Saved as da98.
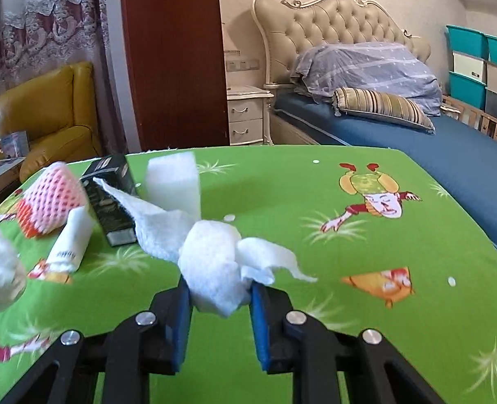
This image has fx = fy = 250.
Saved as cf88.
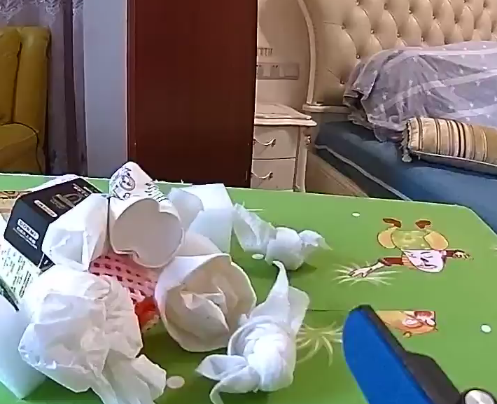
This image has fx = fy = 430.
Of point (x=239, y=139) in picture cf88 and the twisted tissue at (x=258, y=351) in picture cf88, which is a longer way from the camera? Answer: point (x=239, y=139) in picture cf88
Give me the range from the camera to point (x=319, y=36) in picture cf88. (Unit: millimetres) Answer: roughly 2015 millimeters
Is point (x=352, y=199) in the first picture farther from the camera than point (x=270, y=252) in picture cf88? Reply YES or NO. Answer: NO
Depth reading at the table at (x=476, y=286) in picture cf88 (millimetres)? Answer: roughly 422 millimeters
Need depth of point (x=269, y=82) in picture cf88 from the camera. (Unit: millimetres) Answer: roughly 2133 millimeters
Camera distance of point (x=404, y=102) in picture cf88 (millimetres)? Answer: roughly 1716 millimeters
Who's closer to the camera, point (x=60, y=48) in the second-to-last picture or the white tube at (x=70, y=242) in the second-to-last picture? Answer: the white tube at (x=70, y=242) in the second-to-last picture
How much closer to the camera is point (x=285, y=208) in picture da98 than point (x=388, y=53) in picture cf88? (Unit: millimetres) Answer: 1489 millimeters
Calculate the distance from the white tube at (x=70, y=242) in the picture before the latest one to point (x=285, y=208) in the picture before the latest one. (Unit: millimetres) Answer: roughly 236 millimeters
